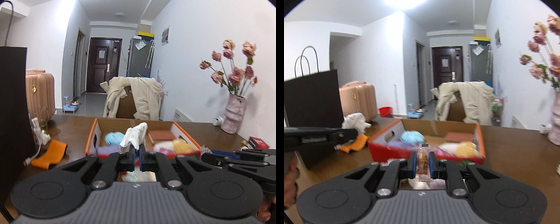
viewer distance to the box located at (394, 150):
329 millimetres
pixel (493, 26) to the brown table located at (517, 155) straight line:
2628 millimetres
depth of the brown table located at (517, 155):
348 millimetres
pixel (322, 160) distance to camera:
366 millimetres
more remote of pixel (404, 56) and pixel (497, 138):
pixel (404, 56)
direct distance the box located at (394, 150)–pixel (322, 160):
319 millimetres
